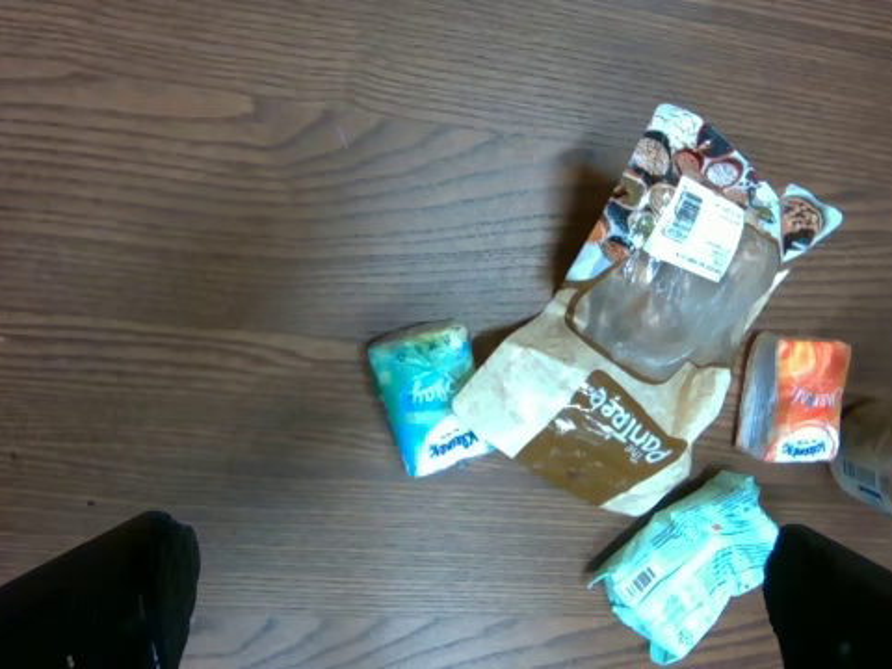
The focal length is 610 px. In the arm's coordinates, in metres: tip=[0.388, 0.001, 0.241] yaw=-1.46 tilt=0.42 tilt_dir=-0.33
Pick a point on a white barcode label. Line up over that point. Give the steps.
White barcode label: at (699, 225)
Going straight down, the gripper lands at: (393, 370)
Error right in the image ≈ 0.146 m
Error up in the image ≈ 0.074 m
Image right, in the arm's axes = (cos(yaw), sin(yaw)) = (cos(-1.46), sin(-1.46)) = (0.111, -0.994)
Image up, in the arm's axes = (-sin(yaw), cos(yaw)) = (0.994, 0.111)
Move = error right · image right + error up · image up = 0.146 · (0.111, -0.994) + 0.074 · (0.994, 0.111) = (0.090, -0.137) m
Goal = tip + move = (0.388, 0.001) + (0.090, -0.137) = (0.478, -0.136) m
Distance to move = √(0.090² + (-0.137)²) = 0.164 m
Lined up before the move (within 0.02 m)? 0.164 ≥ 0.02, so no
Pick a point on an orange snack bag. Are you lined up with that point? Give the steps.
Orange snack bag: at (790, 411)
Going straight down, the gripper lands at: (393, 370)
Error right in the image ≈ 0.230 m
Error up in the image ≈ -0.028 m
Image right, in the arm's axes = (cos(yaw), sin(yaw)) = (cos(-1.46), sin(-1.46)) = (0.111, -0.994)
Image up, in the arm's axes = (-sin(yaw), cos(yaw)) = (0.994, 0.111)
Move = error right · image right + error up · image up = 0.230 · (0.111, -0.994) + (-0.028) · (0.994, 0.111) = (-0.002, -0.232) m
Goal = tip + move = (0.388, 0.001) + (-0.002, -0.232) = (0.386, -0.231) m
Distance to move = √((-0.002)² + (-0.232)²) = 0.232 m
Lined up (within 0.02 m)? 0.232 ≥ 0.02, so no
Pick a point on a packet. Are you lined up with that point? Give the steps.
Packet: at (690, 564)
Going straight down, the gripper lands at: (393, 370)
Error right in the image ≈ 0.176 m
Error up in the image ≈ -0.120 m
Image right, in the arm's axes = (cos(yaw), sin(yaw)) = (cos(-1.46), sin(-1.46)) = (0.111, -0.994)
Image up, in the arm's axes = (-sin(yaw), cos(yaw)) = (0.994, 0.111)
Move = error right · image right + error up · image up = 0.176 · (0.111, -0.994) + (-0.120) · (0.994, 0.111) = (-0.100, -0.188) m
Goal = tip + move = (0.388, 0.001) + (-0.100, -0.188) = (0.288, -0.187) m
Distance to move = √((-0.100)² + (-0.188)²) = 0.213 m
Lined up (within 0.02 m)? 0.213 ≥ 0.02, so no
